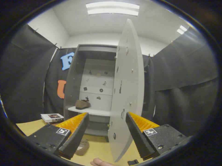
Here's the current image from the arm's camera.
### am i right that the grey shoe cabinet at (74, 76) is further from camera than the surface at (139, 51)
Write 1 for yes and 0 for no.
1

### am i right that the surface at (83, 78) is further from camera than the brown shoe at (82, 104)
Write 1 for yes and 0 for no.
1

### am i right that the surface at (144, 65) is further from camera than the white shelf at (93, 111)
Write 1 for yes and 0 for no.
1

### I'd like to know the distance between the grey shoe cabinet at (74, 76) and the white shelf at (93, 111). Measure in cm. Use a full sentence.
The white shelf at (93, 111) lies at a distance from the grey shoe cabinet at (74, 76) of about 38.3 cm.

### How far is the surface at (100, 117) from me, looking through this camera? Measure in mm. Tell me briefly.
The depth of the surface at (100, 117) is 692 mm.

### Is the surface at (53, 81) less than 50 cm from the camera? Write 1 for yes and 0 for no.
0

